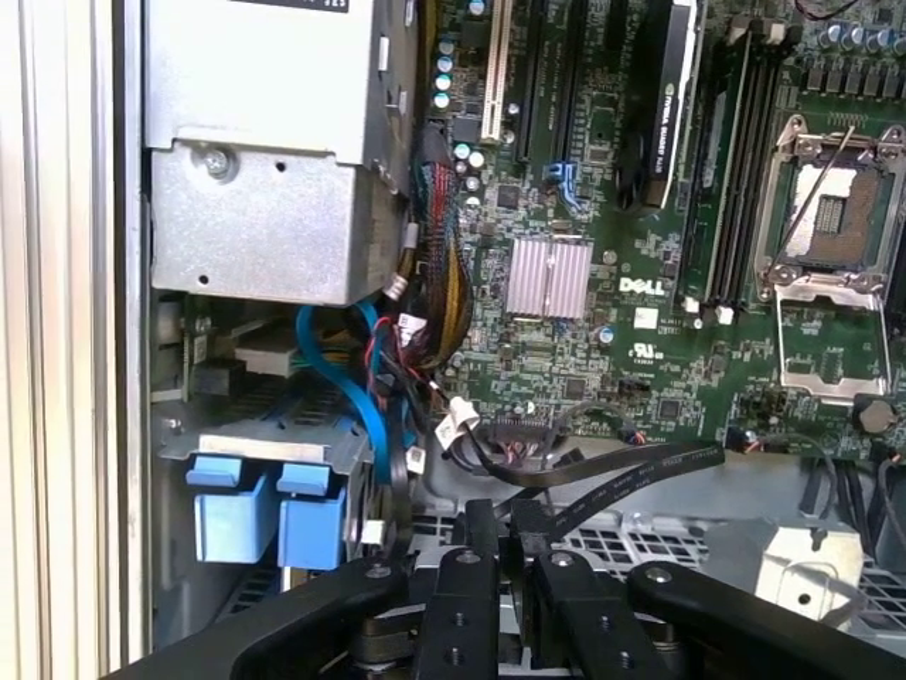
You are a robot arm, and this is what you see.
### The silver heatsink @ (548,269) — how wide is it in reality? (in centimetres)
Probably around 4.3cm.

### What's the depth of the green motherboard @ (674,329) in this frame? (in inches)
Estimated at 12.7in.

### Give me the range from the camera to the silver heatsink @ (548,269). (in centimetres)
I'd estimate 30.9cm.

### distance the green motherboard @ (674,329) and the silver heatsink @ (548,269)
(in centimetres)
I'd say 8.3cm.

